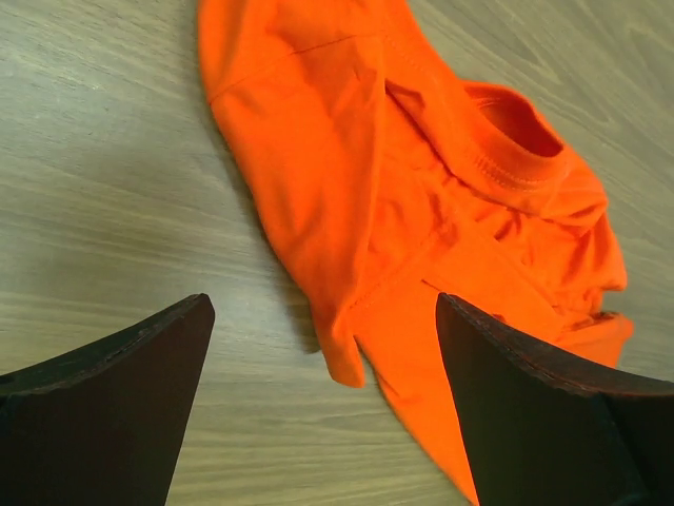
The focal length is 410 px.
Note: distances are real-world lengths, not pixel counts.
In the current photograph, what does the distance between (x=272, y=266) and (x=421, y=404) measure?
0.517 ft

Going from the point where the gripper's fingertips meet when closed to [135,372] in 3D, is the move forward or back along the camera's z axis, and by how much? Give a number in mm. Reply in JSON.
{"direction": "back", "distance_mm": 54}

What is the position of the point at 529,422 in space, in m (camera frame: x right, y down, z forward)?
(0.038, 0.032, 0.081)

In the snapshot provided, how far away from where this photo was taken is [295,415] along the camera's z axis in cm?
26.1

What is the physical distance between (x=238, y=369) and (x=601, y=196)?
0.302 m

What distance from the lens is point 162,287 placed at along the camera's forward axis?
205mm

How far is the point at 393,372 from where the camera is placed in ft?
0.922

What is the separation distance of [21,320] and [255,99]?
0.471 ft

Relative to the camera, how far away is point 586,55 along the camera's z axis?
322mm

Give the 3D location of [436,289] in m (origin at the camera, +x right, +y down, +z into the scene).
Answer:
(0.064, 0.020, 0.275)

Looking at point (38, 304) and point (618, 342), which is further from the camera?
point (618, 342)

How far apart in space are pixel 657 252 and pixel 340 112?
42.8 centimetres

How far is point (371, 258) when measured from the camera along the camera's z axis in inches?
9.52

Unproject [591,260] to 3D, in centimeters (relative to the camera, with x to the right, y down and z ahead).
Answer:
(20.9, 0.2, 33.9)

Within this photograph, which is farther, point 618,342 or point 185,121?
point 618,342

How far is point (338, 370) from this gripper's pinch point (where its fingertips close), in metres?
0.095

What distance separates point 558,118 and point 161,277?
31.1 centimetres

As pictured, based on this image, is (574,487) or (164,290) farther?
(164,290)

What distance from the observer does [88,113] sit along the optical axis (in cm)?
17.6

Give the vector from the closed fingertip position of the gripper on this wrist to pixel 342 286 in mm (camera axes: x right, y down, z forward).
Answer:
(7, -2, 64)

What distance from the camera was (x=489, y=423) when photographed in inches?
4.04

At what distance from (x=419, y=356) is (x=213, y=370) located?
0.458ft

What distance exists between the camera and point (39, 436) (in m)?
0.066

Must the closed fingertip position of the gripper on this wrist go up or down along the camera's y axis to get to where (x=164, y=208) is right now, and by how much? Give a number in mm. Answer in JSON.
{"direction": "up", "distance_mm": 41}

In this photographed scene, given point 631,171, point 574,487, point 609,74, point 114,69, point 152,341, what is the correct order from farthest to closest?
point 631,171
point 609,74
point 114,69
point 152,341
point 574,487

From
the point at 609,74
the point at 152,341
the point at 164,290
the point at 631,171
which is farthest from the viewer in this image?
the point at 631,171

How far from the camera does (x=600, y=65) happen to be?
33.3 cm
